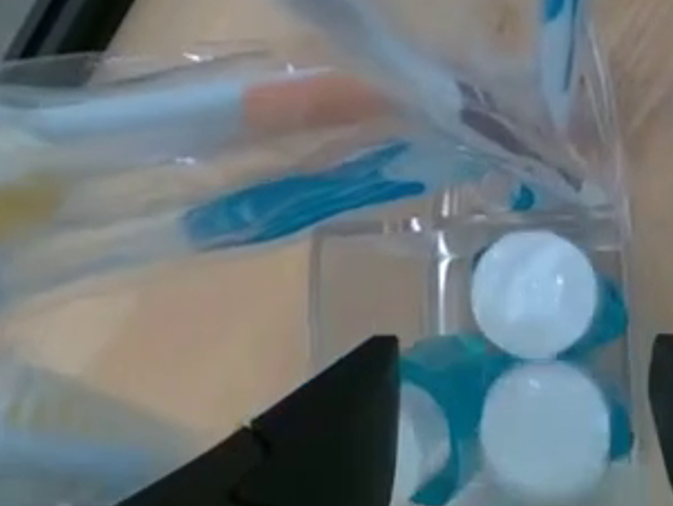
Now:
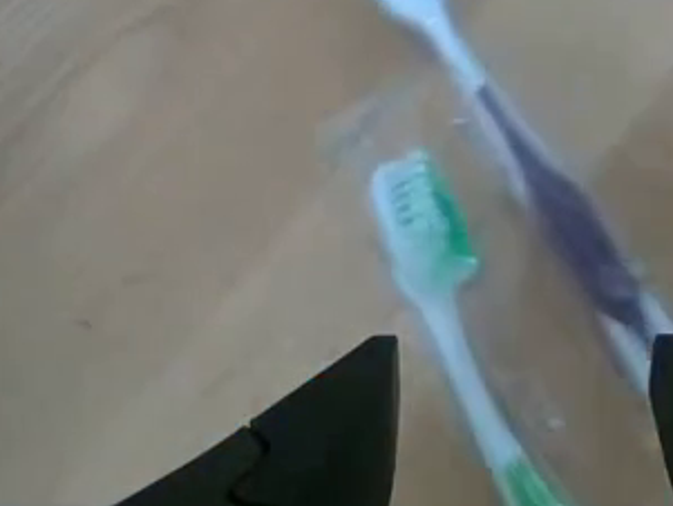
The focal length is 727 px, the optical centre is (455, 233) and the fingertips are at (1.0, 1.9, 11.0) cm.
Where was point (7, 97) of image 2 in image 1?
[660, 56]
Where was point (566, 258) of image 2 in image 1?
out of view
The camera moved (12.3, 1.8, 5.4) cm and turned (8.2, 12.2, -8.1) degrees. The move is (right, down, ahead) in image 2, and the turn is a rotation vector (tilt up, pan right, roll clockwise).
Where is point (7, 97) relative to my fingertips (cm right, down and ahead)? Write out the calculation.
In image 1: (660, 56)
Lens distortion: small
Without the rotation = (660, 56) rotated by (-8.2, -12.2, 8.1) degrees = (512, 186)
Parallax in x = 512 - 7 = 505 px
Pixels from centre = 512 - 455 = 57 px
Depth = (focal length * move right - pixels from centre * move ahead) / parallax = (727 * 12.3 - 57 * 5.4) / 505 = (8942.1 - 307.8) / 505 = 8634.3 / 505 = 17.1 cm
Right of the camera = (x - centre x) * depth / focal length = (7 - 455) * 17.1 / 727 = -10.5 cm
Down from the camera = (y - centre y) * depth / focal length = (97 - 233) * 17.1 / 727 = -3.2 cm
Offset = (right, down, depth) - fingertips = (-10.5, -3.2, 17.1) - (1.0, 1.9, 11.0) = (-11.5, -5.1, 6.1) cm
Would closing now pinch that exact spot? no
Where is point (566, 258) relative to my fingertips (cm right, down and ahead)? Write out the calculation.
In image 1: out of view, so can't triangulate
Depth by eye: about 14.8 cm
Right of the camera = (x - centre x) * depth / focal length = (566 - 455) * 14.8 / 727 = 2.3 cm
Down from the camera = (y - centre y) * depth / focal length = (258 - 233) * 14.8 / 727 = 0.5 cm
Offset = (right, down, depth) - fingertips = (2.3, 0.5, 14.8) - (1.0, 1.9, 11.0) = (1.3, -1.4, 3.8) cm
Would closing now pinch that exact spot? no
